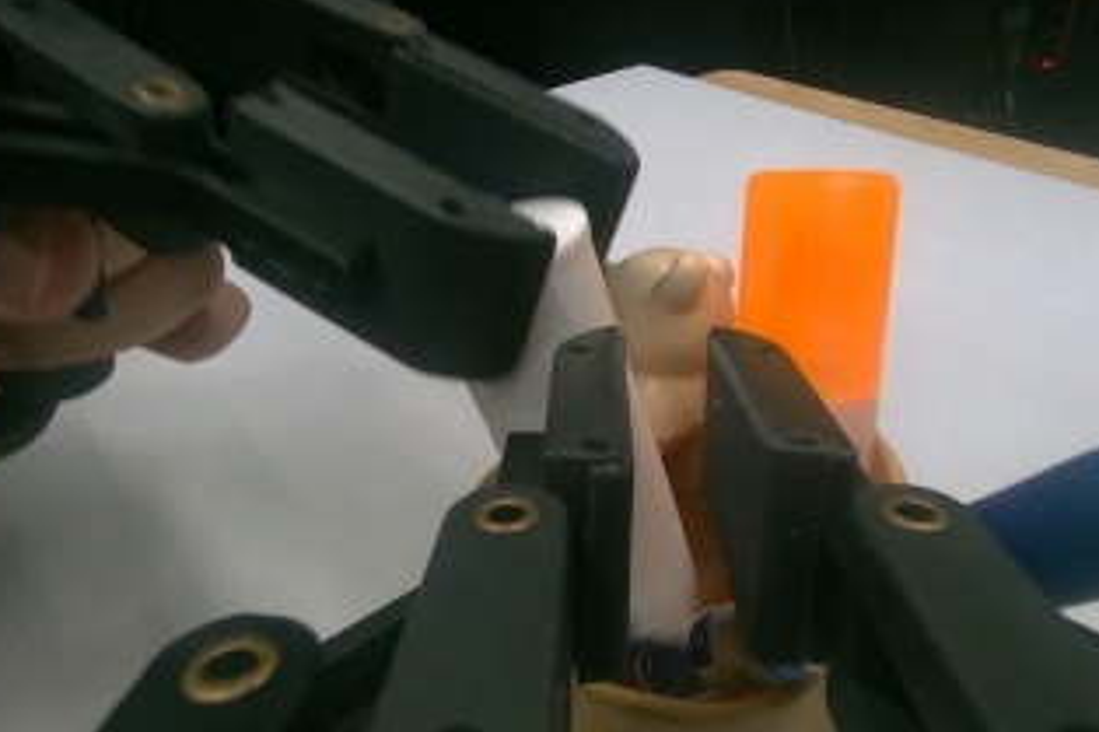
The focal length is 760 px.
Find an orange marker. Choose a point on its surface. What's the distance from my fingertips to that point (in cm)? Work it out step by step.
Where the fingertips would meet: at (641, 401), depth ≈ 11.2 cm
Orange marker: at (820, 211), depth ≈ 11.6 cm
Ahead = object depth - fingertip depth = 11.6 - 11.2 = 0.4 cm
Right of the fingertips ≈ 2.8 cm
Down from the fingertips ≈ -2.9 cm
Distance = √(ahead² + right² + down²) = √(0.4² + 2.8² + (-2.9)²) = 4.1 cm
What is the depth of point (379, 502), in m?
0.232
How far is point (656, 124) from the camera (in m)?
0.495
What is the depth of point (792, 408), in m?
0.081
